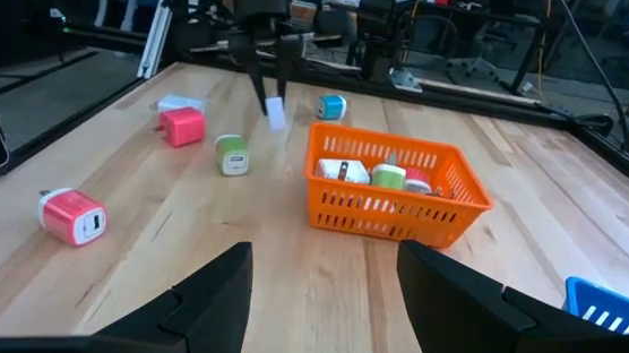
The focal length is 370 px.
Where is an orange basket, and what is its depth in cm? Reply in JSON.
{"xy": [360, 208], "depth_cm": 30.4}
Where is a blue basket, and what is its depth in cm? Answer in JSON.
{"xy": [603, 308], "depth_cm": 22.6}
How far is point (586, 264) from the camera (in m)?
0.344
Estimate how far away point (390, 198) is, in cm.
29.3
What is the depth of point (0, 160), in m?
0.312
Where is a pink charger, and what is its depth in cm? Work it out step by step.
Position in the image: (181, 121)
Endpoints: (165, 131), (204, 119)
Span in pixels = √((204 − 165)² + (131 − 119)²) = 41 px
Actual span ≈ 4.4 cm
Distance from the camera = focal length × actual span ÷ span in pixels = 370 × 4.4 ÷ 41 = 39.7 cm
